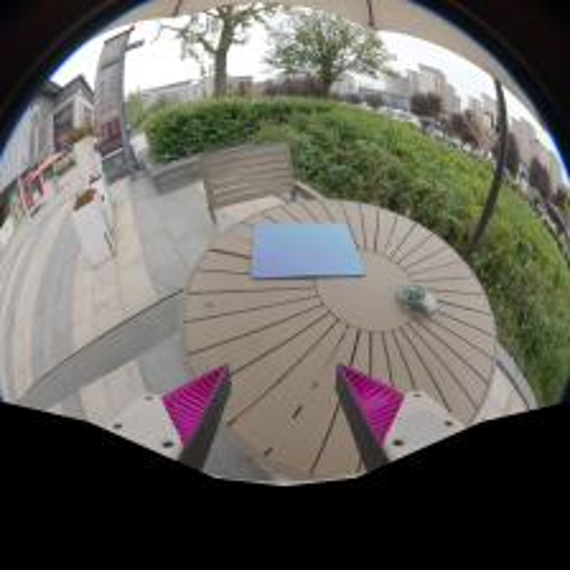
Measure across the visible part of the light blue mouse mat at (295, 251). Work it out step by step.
Physical size: about 26.5 cm
Endpoints: (253, 251), (357, 251)
Apparent size = 357 - 253 = 104 px
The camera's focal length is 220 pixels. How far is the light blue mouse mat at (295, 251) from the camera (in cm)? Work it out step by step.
Depth = focal length * physical size / apparent size = 220 * 26.5 / 104 = 56.1 cm
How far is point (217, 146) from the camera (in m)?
2.809
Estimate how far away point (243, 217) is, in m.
2.053
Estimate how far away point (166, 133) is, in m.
2.206
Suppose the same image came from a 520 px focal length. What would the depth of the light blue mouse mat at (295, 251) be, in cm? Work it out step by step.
Depth = focal length * physical size / apparent size = 520 * 26.5 / 104 = 132.5 cm
